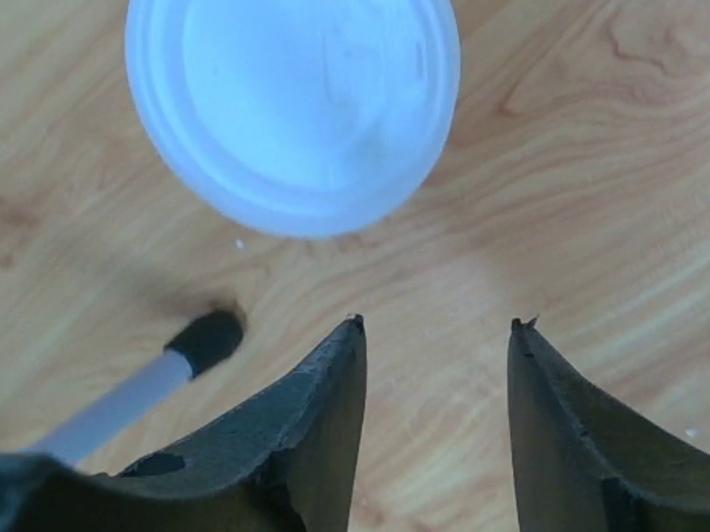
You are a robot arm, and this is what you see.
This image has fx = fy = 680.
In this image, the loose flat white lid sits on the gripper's left.
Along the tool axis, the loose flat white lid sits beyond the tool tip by 8.2 cm.
